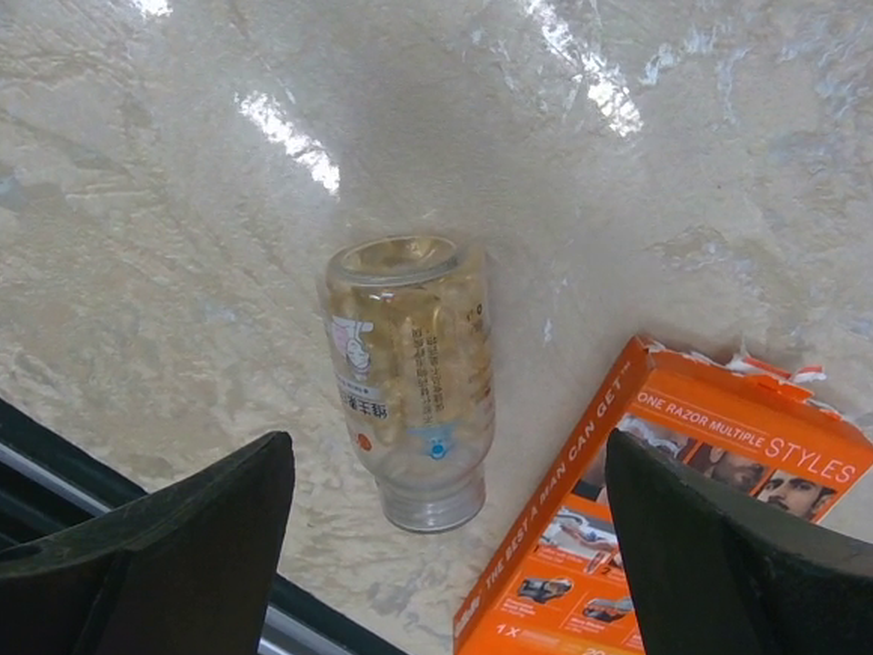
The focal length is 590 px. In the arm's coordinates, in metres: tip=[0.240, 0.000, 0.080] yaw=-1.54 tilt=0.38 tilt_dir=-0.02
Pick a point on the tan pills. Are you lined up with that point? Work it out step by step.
Tan pills: pixel (414, 322)
Going straight down, the gripper lands at: (447, 386)
Offset right in the picture: about -0.009 m
Offset up in the picture: about 0.020 m
Picture right, in the arm's axes = (cos(yaw), sin(yaw)) = (cos(-1.54), sin(-1.54)) = (0.031, -1.000)
Picture up, in the arm's axes = (-sin(yaw), cos(yaw)) = (1.000, 0.031)
Move = offset right * picture right + offset up * picture up = -0.009 * (0.031, -1.000) + 0.020 * (1.000, 0.031) = (0.020, 0.010) m
Target = tip + move = (0.240, 0.000) + (0.020, 0.010) = (0.260, 0.010) m
Length of the move = sqrt(0.020^2 + 0.010^2) = 0.022 m
Lined up (within 0.02 m)? 0.022 >= 0.02, so no
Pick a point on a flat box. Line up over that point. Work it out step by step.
Flat box: pixel (575, 569)
Going straight down, the gripper lands at: (447, 386)
Offset right in the picture: about 0.052 m
Offset up in the picture: about -0.102 m
Picture right, in the arm's axes = (cos(yaw), sin(yaw)) = (cos(-1.54), sin(-1.54)) = (0.031, -1.000)
Picture up, in the arm's axes = (-sin(yaw), cos(yaw)) = (1.000, 0.031)
Move = offset right * picture right + offset up * picture up = 0.052 * (0.031, -1.000) + (-0.102) * (1.000, 0.031) = (-0.100, -0.055) m
Target = tip + move = (0.240, 0.000) + (-0.100, -0.055) = (0.140, -0.055) m
Length of the move = sqrt((-0.100)^2 + (-0.055)^2) = 0.114 m
Lined up before the move (within 0.02 m)? 0.114 >= 0.02, so no
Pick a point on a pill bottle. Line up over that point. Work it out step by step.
Pill bottle: pixel (408, 378)
Going straight down, the gripper lands at: (447, 386)
Offset right in the picture: about -0.012 m
Offset up in the picture: about 0.004 m
Picture right, in the arm's axes = (cos(yaw), sin(yaw)) = (cos(-1.54), sin(-1.54)) = (0.031, -1.000)
Picture up, in the arm's axes = (-sin(yaw), cos(yaw)) = (1.000, 0.031)
Move = offset right * picture right + offset up * picture up = -0.012 * (0.031, -1.000) + 0.004 * (1.000, 0.031) = (0.004, 0.012) m
Target = tip + move = (0.240, 0.000) + (0.004, 0.012) = (0.244, 0.012) m
Length of the move = sqrt(0.004^2 + 0.012^2) = 0.013 m
Lined up before the move (within 0.02 m)? 0.013 < 0.02, so yes
